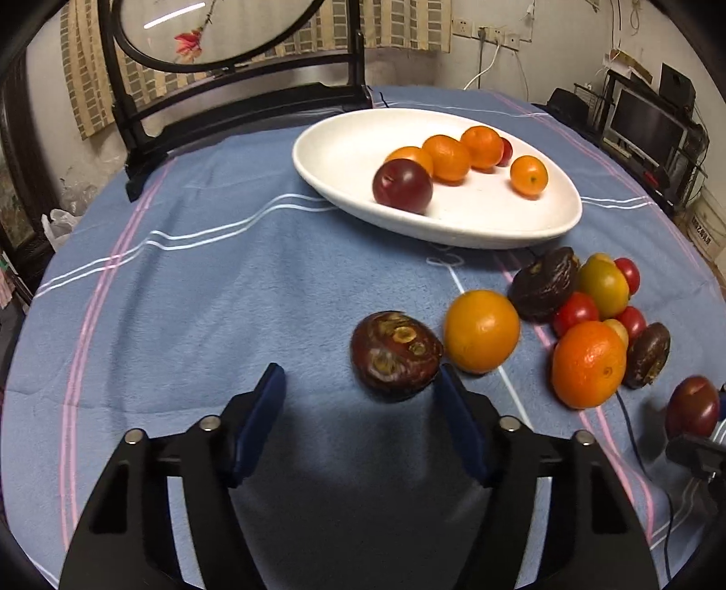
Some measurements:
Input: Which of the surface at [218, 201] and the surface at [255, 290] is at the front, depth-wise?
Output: the surface at [255, 290]
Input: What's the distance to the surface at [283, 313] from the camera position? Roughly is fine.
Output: 146 millimetres
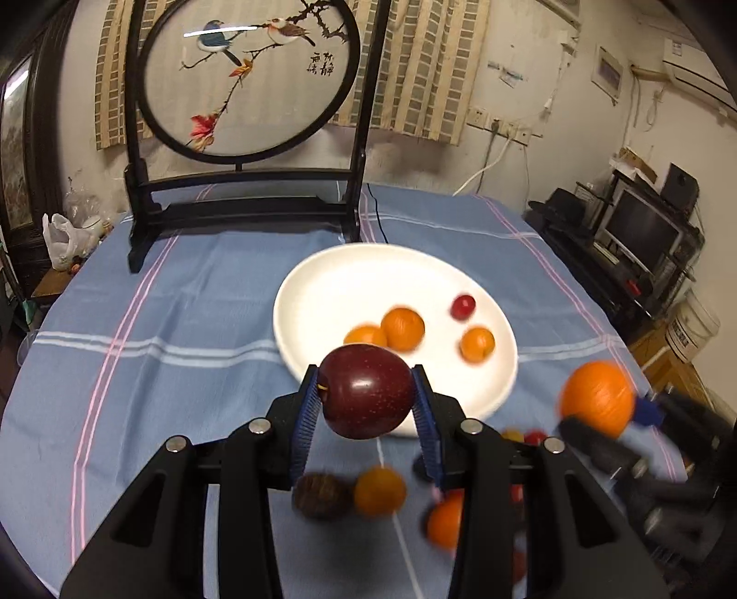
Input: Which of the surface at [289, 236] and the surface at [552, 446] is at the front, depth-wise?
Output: the surface at [552, 446]
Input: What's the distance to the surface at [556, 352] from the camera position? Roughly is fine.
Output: 316 millimetres
